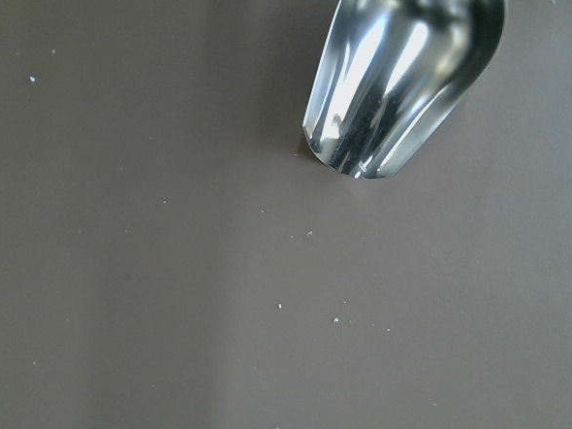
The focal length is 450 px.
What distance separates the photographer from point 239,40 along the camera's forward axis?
300 millimetres

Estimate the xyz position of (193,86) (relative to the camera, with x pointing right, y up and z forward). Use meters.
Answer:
(-0.062, 0.085, 0.301)

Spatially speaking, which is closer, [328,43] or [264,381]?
[328,43]

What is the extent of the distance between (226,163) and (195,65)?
0.223 feet

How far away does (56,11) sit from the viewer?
0.978 feet

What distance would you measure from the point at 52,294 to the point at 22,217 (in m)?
0.056

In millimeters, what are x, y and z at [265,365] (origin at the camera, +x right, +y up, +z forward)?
(-14, -105, 311)

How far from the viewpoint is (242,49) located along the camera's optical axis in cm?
30.0

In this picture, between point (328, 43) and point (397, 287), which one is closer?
point (328, 43)

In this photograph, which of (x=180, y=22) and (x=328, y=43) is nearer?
(x=328, y=43)

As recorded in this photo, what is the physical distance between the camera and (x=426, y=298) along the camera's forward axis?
0.310m

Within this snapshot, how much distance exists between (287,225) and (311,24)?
135 mm

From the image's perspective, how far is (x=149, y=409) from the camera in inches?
12.30

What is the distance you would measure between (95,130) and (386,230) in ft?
0.682

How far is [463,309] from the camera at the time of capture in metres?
0.310

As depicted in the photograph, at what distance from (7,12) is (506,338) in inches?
15.93

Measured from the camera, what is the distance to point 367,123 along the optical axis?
0.932ft

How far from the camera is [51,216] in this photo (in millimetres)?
305

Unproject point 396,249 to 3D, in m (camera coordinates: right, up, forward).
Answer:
(0.076, -0.024, 0.308)

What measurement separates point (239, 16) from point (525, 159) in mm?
216

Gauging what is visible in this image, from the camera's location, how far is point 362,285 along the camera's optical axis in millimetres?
309
